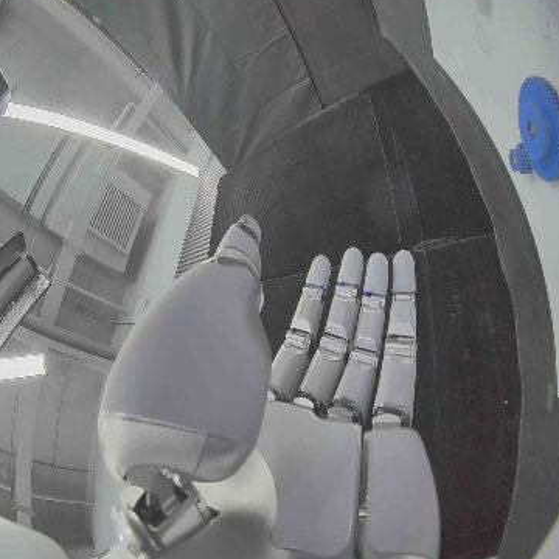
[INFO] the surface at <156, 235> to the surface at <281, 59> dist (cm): 173.4
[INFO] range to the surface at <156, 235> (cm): 188.1
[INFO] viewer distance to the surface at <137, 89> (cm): 175.4
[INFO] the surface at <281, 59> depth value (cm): 84.6
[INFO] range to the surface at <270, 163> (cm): 111.3
